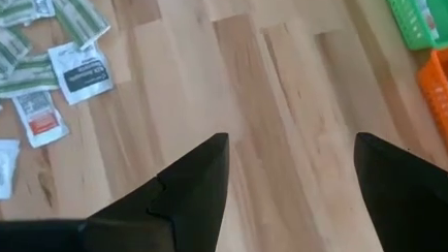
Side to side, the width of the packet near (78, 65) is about 4 cm.
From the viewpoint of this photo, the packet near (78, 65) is 31 cm away.
